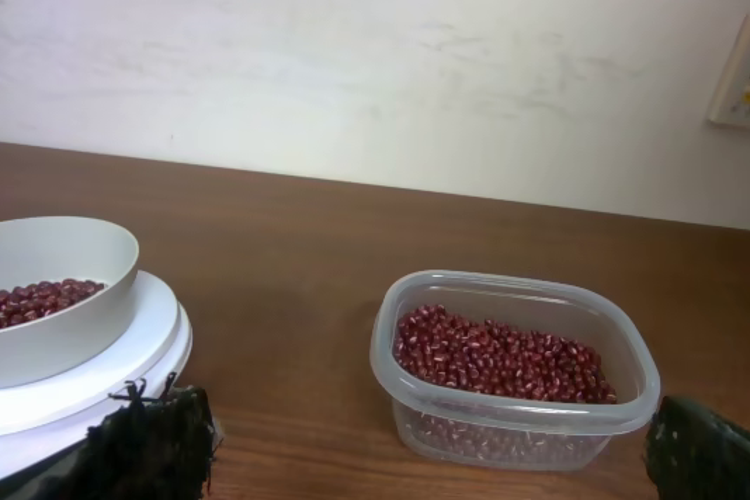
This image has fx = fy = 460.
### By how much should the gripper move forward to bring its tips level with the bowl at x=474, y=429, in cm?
10.8 cm.

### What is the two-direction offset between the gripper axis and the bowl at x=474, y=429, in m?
0.019 m to the right / 0.117 m down.

